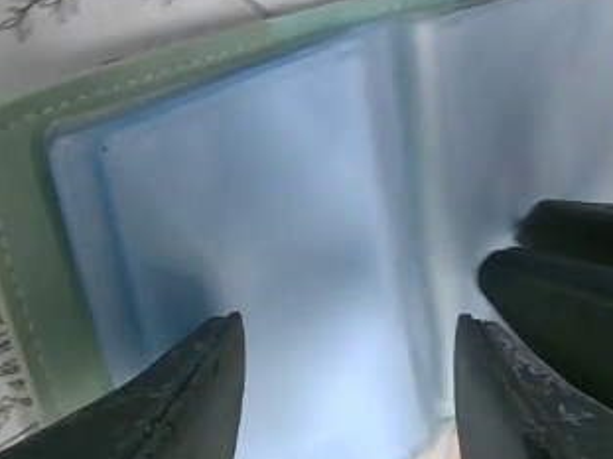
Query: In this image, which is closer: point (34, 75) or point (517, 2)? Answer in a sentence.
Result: From the camera's viewpoint, the closer of point (34, 75) and point (517, 2) is point (34, 75).
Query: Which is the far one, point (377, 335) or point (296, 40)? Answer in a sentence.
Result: As for point (377, 335) and point (296, 40), the farther away is point (377, 335).
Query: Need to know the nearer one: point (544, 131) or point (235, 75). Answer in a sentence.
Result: From the camera's viewpoint, the closer of point (544, 131) and point (235, 75) is point (235, 75).
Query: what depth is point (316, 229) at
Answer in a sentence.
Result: The range from the camera to point (316, 229) is 16.5 cm.
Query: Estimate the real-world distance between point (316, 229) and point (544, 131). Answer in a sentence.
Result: The actual distance between point (316, 229) and point (544, 131) is close to 6.3 cm.
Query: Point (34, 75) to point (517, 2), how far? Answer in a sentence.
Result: Measured point to point, point (34, 75) and point (517, 2) are 9.8 cm apart.
